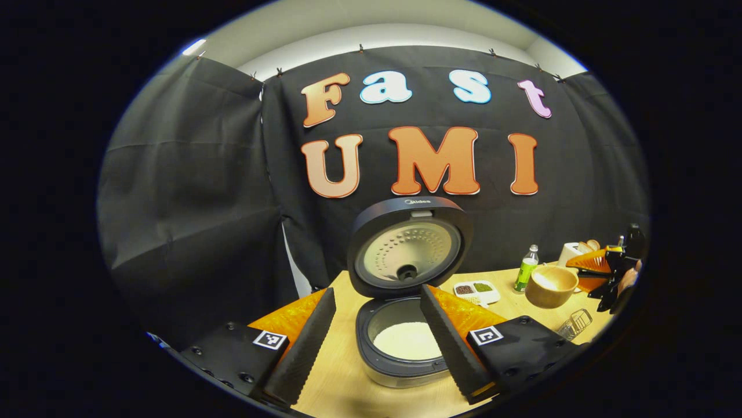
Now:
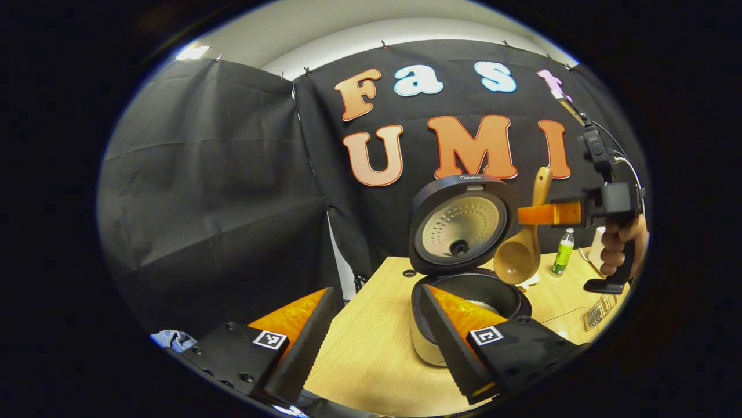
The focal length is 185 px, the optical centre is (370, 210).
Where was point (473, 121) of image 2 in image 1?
[438, 133]
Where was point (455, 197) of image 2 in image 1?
[399, 223]
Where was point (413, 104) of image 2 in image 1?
[377, 113]
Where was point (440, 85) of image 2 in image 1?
[409, 93]
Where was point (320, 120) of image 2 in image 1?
[282, 125]
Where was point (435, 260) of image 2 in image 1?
[380, 284]
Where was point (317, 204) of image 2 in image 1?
[272, 214]
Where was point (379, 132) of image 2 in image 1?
[338, 141]
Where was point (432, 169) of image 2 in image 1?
[389, 183]
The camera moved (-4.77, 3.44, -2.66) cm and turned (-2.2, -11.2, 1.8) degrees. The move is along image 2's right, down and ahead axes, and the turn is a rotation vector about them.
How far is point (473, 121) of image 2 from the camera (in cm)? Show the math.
Same point in image 1: (438, 133)
Lens distortion: too large to triangulate
Depth by eye ≈ 60.5 cm
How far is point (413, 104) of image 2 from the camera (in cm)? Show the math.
Same point in image 1: (377, 113)
Lens distortion: too large to triangulate
Depth by eye ≈ 70.2 cm
